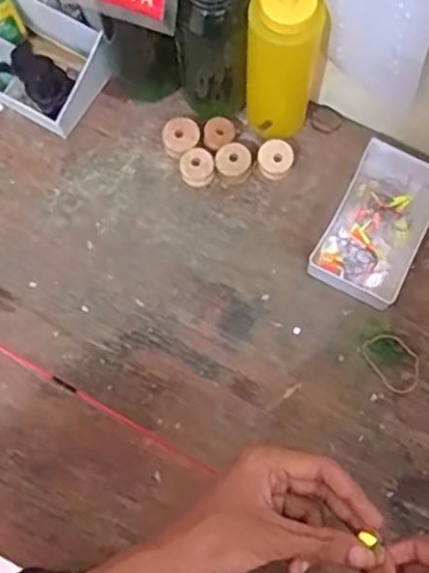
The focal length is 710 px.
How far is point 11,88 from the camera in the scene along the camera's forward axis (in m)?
0.69

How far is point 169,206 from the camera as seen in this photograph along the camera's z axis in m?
0.67

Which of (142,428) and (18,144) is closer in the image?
(142,428)

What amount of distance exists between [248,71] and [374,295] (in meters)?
0.23

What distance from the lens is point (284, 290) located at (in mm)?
655

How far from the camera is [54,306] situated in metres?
0.66

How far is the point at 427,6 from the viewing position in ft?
1.46

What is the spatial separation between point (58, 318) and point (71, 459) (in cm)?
12.5

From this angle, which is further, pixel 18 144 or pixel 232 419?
pixel 18 144

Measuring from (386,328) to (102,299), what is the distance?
26.0cm

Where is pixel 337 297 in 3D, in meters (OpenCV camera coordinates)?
(0.113, 0.010, 0.649)

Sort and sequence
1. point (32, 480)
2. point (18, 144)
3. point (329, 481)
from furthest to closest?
point (18, 144), point (32, 480), point (329, 481)

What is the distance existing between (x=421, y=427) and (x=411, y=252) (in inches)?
6.06

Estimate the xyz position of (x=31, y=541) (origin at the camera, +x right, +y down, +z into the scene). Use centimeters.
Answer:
(-15.4, 21.4, 61.9)

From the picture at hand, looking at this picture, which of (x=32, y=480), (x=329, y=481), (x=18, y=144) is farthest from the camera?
(x=18, y=144)

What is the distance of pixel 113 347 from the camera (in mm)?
649

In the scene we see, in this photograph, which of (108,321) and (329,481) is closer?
(329,481)

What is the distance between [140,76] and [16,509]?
40.9 centimetres

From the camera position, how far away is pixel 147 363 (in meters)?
0.64

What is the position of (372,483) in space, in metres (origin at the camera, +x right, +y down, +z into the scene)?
(0.136, 0.169, 0.613)

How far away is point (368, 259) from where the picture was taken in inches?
25.38

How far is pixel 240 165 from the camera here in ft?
2.16

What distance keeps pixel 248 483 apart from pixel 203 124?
36.1cm
